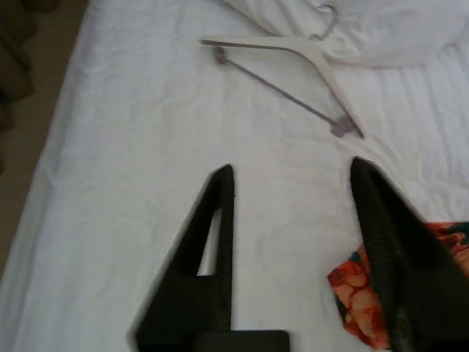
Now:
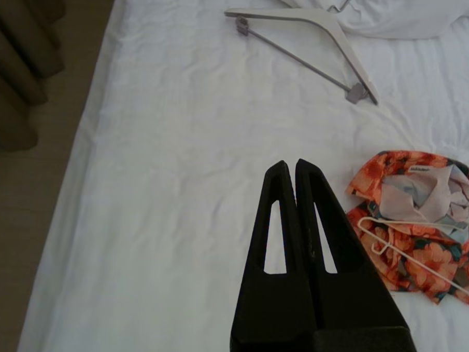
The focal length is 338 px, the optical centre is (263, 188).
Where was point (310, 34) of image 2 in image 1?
[292, 63]
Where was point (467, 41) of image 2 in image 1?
[454, 70]
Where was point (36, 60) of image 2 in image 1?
[1, 84]
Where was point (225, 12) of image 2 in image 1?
[200, 40]
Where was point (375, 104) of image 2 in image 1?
[362, 137]
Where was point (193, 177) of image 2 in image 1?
[165, 225]
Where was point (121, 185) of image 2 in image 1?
[83, 236]
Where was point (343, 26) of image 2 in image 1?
[327, 54]
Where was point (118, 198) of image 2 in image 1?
[79, 252]
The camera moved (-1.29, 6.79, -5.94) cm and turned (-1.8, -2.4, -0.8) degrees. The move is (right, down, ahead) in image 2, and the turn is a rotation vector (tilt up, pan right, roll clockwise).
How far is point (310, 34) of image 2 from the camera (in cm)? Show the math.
Match in image 1: (292, 63)
Lens distortion: small
Corrected for the turn = (292, 63) rotated by (1.8, 2.4, 0.8) degrees = (309, 51)
Parallax in y = 51 − 34 = 17 px
Pixels from centre = 51 − 188 = -137 px
Depth = (focal length × move down − pixels from centre × move ahead) ÷ parallax = (338 × 6.79 − (-137) × (-5.94)) ÷ 17 = (2295.02 − 813.78) ÷ 17 = 1481.24 ÷ 17 = 87.1 cm
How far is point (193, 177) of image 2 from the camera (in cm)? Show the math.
Match in image 1: (165, 225)
Lens distortion: small
Corrected for the turn = (165, 225) rotated by (1.8, 2.4, 0.8) degrees = (180, 213)
Parallax in y = 213 − 177 = 36 px
Pixels from centre = 213 − 188 = 25 px
Depth = (focal length × move down − pixels from centre × move ahead) ÷ parallax = (338 × 6.79 − 25 × (-5.94)) ÷ 36 = (2295.02 − (-148.5)) ÷ 36 = 2443.52 ÷ 36 = 67.9 cm
